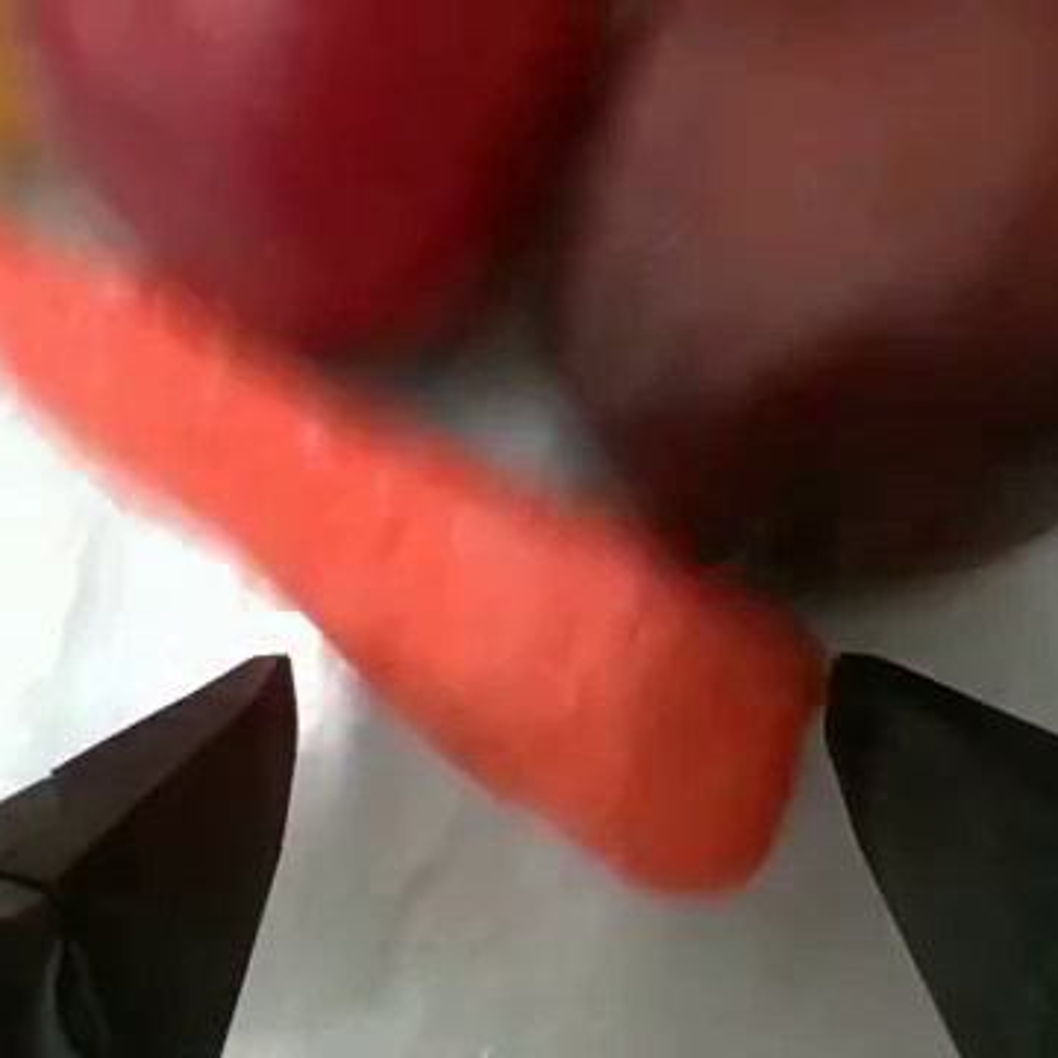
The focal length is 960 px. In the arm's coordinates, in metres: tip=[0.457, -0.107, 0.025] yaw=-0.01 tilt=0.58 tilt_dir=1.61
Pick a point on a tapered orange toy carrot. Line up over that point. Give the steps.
Tapered orange toy carrot: at (380, 559)
Spot straight below the gripper: (561, 703)
Gap right in the image: about -0.020 m
Gap up in the image: about 0.017 m
Image right, in the arm's axes = (cos(yaw), sin(yaw)) = (cos(-0.01), sin(-0.01)) = (1.000, -0.010)
Image up, in the arm's axes = (-sin(yaw), cos(yaw)) = (0.010, 1.000)
Move = gap right * image right + gap up * image up = -0.020 * (1.000, -0.010) + 0.017 * (0.010, 1.000) = (-0.020, 0.017) m
Target = tip + move = (0.457, -0.107) + (-0.020, 0.017) = (0.437, -0.090) m
Distance to move = sqrt((-0.020)^2 + 0.017^2) = 0.026 m
Lined up to begin with (within 0.02 m)? 0.026 >= 0.02, so no
